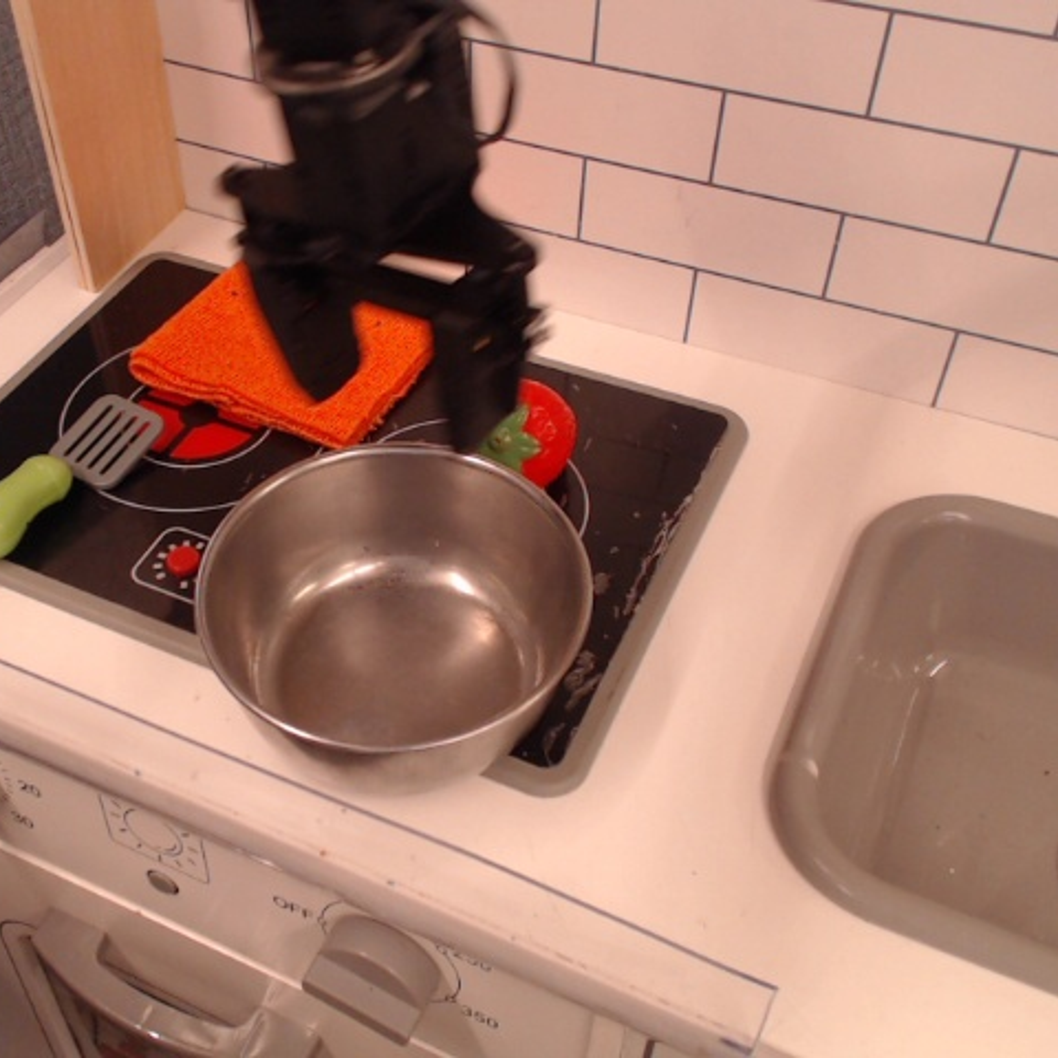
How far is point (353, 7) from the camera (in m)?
0.303
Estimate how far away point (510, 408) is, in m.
0.382
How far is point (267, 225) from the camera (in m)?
0.379
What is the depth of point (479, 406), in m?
0.357
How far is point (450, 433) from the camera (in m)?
0.370
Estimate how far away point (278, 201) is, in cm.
36.6
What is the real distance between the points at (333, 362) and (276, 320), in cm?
2.8
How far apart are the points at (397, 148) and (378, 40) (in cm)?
2.8
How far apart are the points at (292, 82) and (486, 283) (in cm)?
6.8
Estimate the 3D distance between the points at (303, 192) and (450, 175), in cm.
4.0
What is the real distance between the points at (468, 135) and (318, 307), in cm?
7.1
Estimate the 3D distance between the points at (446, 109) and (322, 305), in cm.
7.6
